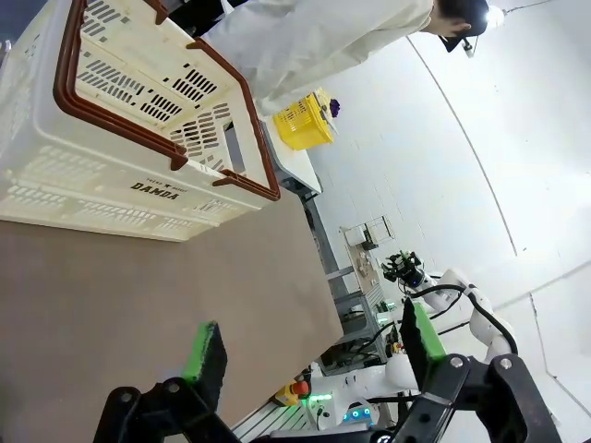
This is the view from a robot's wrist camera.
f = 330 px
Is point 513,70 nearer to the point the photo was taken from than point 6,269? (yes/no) No
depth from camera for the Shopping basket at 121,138 24.4 cm
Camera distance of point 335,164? 465.2 cm
